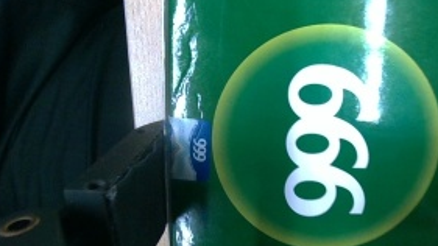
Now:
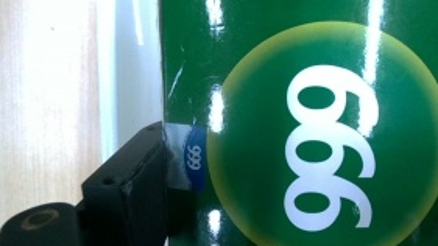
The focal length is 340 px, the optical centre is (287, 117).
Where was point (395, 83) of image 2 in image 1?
moved
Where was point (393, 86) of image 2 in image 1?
moved
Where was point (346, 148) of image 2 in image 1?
moved
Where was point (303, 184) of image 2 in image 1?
moved
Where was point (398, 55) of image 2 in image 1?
moved
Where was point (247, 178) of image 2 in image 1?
moved
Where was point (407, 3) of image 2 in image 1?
moved
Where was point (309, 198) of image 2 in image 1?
moved
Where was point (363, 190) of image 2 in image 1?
moved
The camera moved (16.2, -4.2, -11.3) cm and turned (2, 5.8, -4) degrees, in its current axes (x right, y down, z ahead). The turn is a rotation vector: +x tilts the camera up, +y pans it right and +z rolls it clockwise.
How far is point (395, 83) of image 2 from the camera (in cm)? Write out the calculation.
Same point in image 1: it moved, so can't triangulate
Estimated depth ≈ 7.2 cm
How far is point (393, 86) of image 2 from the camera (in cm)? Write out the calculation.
Same point in image 1: it moved, so can't triangulate
Estimated depth ≈ 7.2 cm
